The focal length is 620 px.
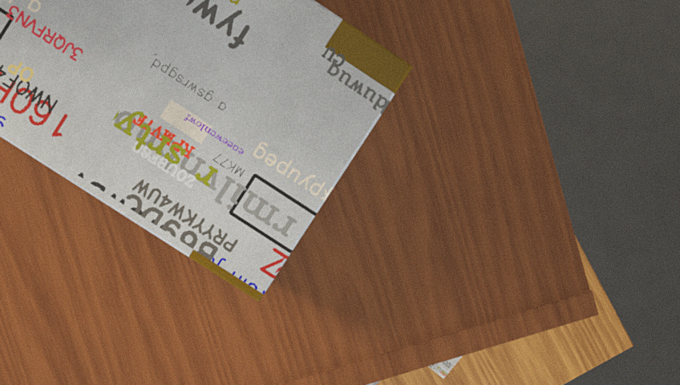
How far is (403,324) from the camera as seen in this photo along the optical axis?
242 mm

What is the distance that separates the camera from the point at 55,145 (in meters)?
0.199

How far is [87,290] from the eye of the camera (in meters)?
0.238

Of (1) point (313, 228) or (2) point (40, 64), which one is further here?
(1) point (313, 228)

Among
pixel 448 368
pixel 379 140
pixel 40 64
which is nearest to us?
pixel 40 64

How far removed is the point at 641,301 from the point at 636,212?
0.235m

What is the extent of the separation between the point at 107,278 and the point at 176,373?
0.045m

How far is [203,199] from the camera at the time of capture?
7.90 inches

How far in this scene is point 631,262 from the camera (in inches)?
63.55

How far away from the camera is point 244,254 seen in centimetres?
20.2

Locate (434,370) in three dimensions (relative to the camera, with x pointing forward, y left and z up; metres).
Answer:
(0.692, -0.105, -0.198)

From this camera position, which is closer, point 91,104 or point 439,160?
point 91,104

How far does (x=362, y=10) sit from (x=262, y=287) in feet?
0.360

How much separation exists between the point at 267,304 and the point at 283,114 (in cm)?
8.0

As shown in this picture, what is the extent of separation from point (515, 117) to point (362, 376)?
116 mm

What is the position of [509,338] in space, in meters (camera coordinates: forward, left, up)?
(0.242, -0.066, -0.057)

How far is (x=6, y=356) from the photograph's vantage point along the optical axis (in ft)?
0.784

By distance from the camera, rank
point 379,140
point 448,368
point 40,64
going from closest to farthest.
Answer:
point 40,64, point 379,140, point 448,368

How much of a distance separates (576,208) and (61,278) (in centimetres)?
154.2

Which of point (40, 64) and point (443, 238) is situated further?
point (443, 238)

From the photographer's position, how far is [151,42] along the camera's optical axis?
198 mm

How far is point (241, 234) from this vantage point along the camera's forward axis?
201 mm

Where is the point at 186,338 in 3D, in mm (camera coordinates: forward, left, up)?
(240, 59, -56)
